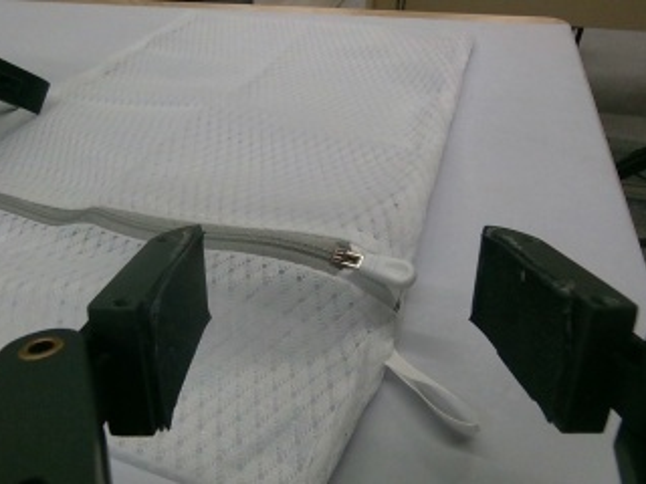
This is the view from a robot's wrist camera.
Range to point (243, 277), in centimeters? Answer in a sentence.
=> That's 19.3 cm.
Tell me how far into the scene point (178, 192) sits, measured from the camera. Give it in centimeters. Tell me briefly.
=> About 24.1 cm from the camera.
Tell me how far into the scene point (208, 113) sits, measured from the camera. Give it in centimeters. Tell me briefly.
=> Looks like 30.4 cm.
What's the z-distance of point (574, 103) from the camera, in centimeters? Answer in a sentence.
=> Its depth is about 28.6 cm.
